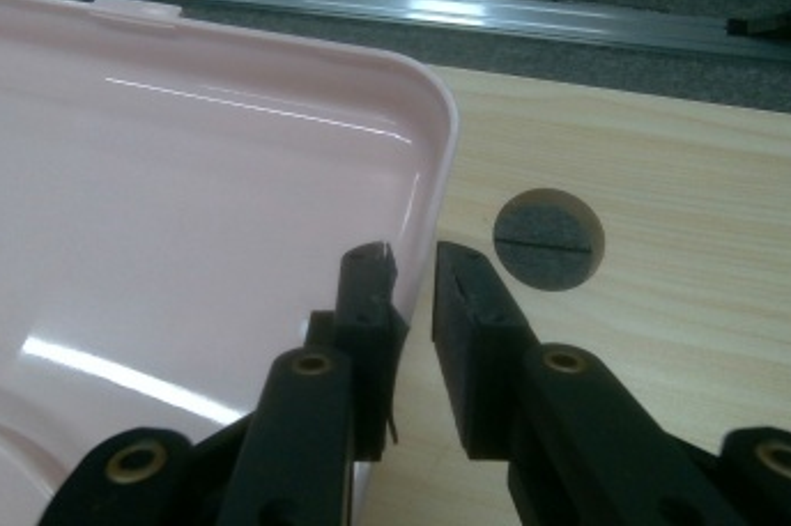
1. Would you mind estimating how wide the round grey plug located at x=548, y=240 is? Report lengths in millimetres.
approximately 49 millimetres
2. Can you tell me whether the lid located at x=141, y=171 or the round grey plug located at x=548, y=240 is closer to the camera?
the lid
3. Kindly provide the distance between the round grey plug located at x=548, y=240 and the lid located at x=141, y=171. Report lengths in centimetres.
approximately 18.0 centimetres
